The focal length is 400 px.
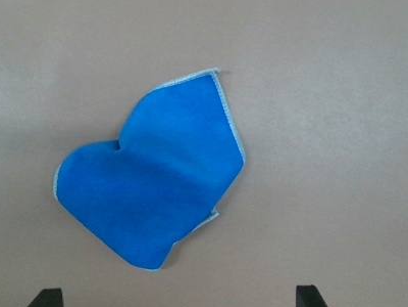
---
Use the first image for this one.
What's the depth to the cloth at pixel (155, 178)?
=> 44.2 centimetres
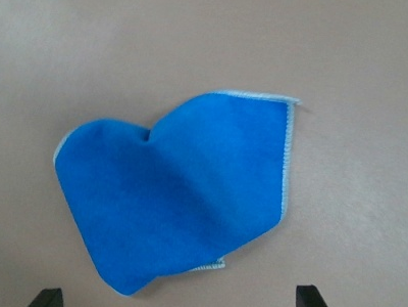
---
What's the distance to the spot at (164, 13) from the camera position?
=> 38.9 centimetres
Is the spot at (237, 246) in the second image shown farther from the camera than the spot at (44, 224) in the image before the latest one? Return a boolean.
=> false
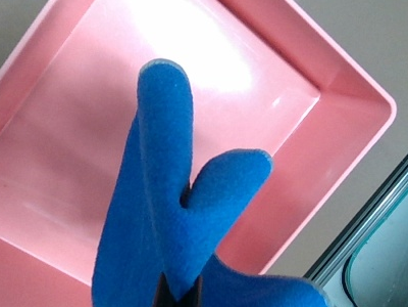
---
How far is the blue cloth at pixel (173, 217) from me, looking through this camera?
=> 14.8 centimetres
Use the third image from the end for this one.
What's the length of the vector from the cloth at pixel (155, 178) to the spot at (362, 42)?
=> 28.0 centimetres
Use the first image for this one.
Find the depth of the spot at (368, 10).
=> 44.0 centimetres
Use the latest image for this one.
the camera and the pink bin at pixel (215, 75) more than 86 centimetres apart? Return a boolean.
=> false
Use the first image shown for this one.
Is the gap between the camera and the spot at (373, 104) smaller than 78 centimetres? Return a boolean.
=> true
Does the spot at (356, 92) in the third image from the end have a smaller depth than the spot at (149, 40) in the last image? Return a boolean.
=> false
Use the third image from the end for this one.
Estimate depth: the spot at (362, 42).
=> 44.2 centimetres
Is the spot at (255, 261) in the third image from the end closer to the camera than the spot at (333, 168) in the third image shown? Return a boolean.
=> false
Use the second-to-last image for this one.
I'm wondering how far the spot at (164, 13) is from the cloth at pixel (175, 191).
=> 17.6 centimetres
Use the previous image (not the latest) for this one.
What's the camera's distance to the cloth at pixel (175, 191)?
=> 35.3 centimetres
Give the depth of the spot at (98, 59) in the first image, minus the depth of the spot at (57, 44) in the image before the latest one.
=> 6.4 centimetres
